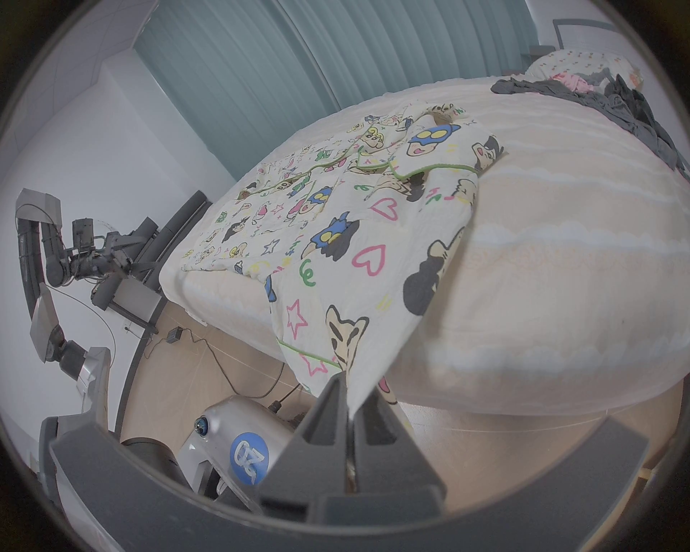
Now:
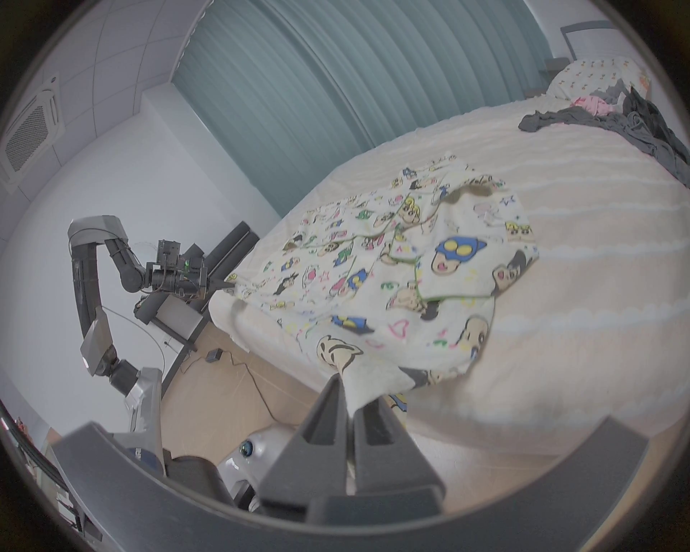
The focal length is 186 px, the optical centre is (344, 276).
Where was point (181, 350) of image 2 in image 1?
[143, 334]
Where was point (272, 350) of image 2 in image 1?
[212, 308]
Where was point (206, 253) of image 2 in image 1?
[160, 227]
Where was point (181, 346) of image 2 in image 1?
[142, 330]
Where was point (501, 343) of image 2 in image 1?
[478, 253]
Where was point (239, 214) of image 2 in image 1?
[196, 184]
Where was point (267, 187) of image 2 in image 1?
[225, 153]
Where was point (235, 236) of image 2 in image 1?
[191, 207]
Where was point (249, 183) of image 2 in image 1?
[207, 149]
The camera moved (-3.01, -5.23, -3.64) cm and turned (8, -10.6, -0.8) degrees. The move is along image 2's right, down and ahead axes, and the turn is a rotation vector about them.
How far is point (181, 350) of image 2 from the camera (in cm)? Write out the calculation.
Same point in image 1: (143, 334)
Lens distortion: too large to triangulate
Depth ≈ 163.1 cm
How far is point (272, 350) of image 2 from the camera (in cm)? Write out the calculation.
Same point in image 1: (212, 308)
Lens distortion: too large to triangulate
Depth ≈ 32.3 cm
